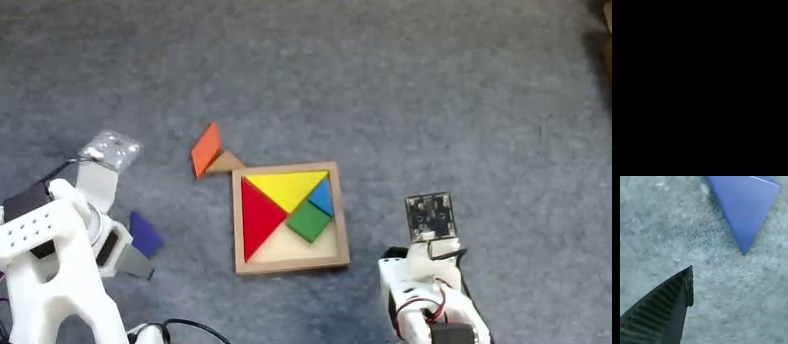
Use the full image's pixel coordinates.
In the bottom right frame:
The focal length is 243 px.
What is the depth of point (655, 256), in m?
0.157
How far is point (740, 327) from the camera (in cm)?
17.3
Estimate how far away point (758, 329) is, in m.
0.172
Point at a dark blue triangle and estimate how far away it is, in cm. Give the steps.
Location: (742, 206)
Edge pixels: (721, 205), (773, 179)
Size in pixels = √((773 − 721)² + (205 − 179)²) = 58 px
True size ≈ 3.1 cm
Distance = focal length × true size ÷ size in pixels = 243 × 3.1 ÷ 58 = 13.0 cm
